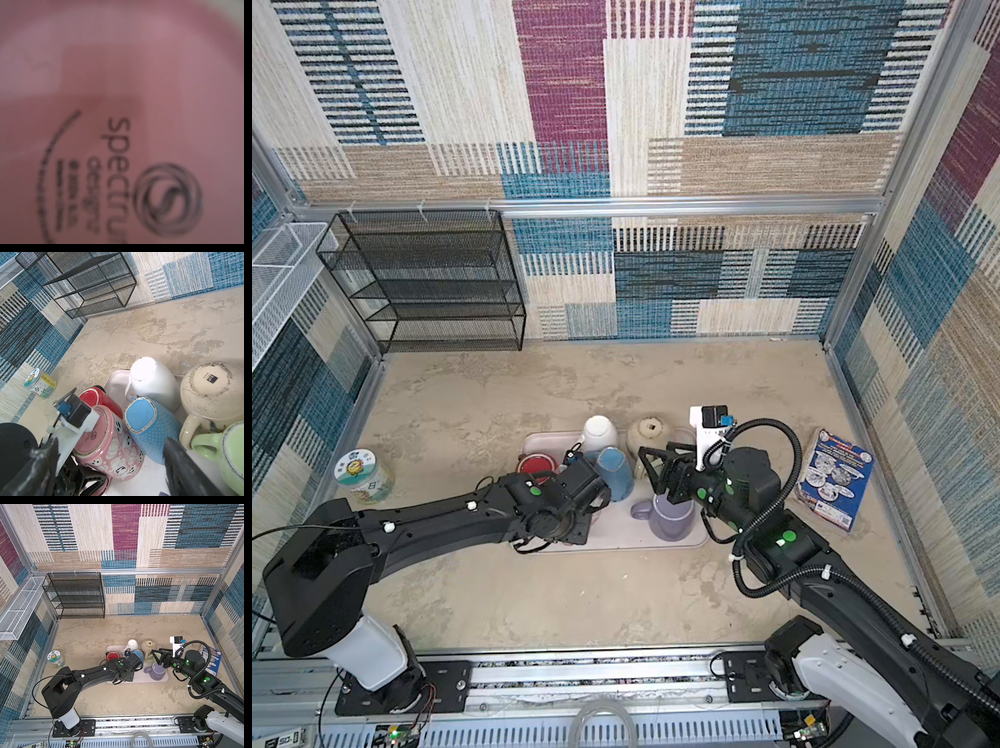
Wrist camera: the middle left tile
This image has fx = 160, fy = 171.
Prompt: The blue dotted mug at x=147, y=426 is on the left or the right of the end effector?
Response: Right.

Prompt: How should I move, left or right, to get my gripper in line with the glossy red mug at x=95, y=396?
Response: Left.

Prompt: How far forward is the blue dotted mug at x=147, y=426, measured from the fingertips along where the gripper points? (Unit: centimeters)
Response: 10.1 centimeters.

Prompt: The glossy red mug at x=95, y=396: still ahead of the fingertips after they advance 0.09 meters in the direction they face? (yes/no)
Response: Yes.

